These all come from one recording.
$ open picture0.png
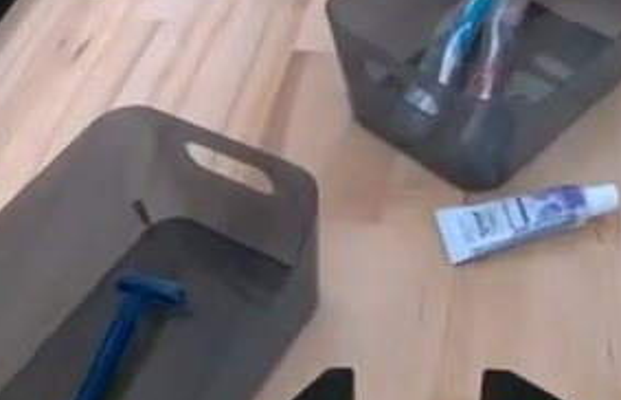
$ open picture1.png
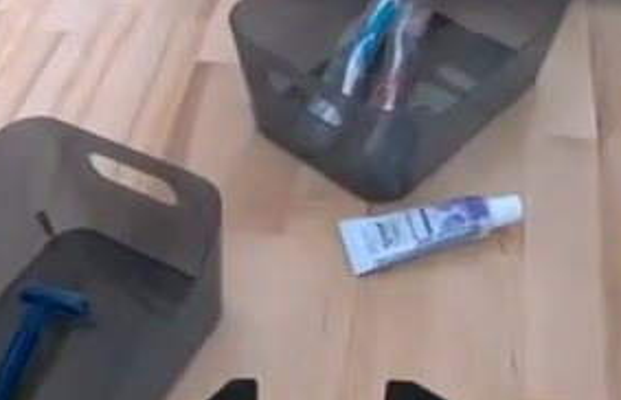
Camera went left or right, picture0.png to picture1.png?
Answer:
right
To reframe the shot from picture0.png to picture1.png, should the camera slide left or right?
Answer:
right
